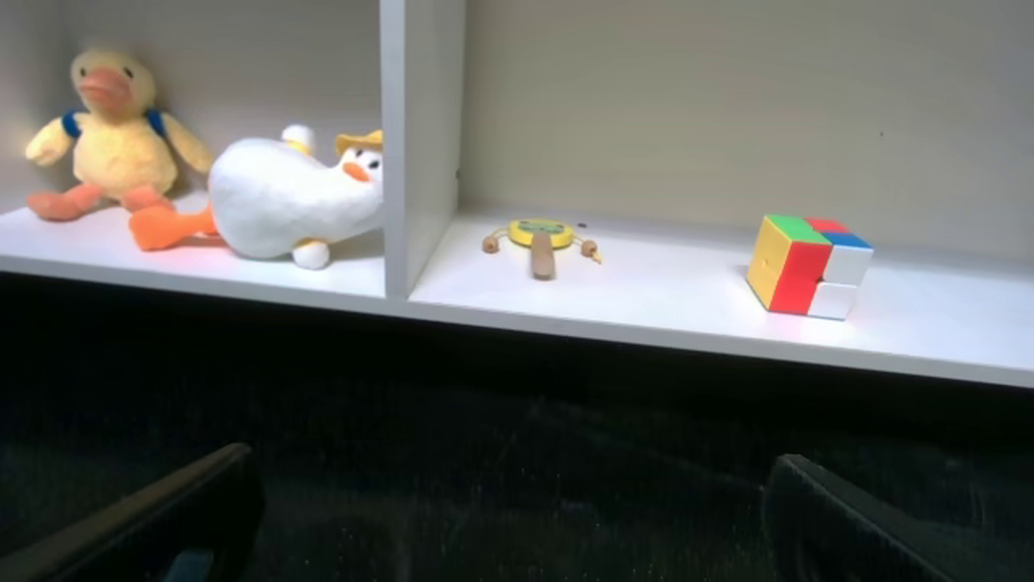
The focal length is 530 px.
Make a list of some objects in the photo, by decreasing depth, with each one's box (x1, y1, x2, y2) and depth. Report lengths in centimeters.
1. yellow rattle drum: [481, 218, 601, 280]; 40.0 cm
2. yellow duck plush toy: [26, 50, 213, 221]; 38.8 cm
3. colorful puzzle cube: [748, 215, 872, 320]; 32.2 cm
4. white duck plush toy: [131, 126, 383, 268]; 31.4 cm

